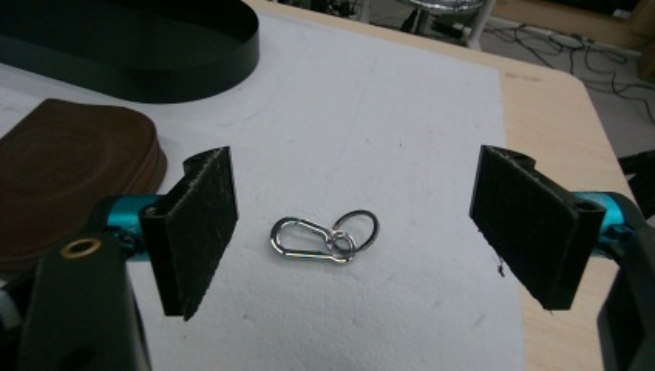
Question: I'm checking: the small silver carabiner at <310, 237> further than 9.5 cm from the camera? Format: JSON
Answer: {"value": true}

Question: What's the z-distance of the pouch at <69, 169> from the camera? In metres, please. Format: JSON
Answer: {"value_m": 0.174}

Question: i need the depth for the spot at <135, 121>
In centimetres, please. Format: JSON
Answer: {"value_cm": 20.3}

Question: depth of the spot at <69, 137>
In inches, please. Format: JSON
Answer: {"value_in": 7.4}

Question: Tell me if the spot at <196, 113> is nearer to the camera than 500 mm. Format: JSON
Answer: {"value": true}

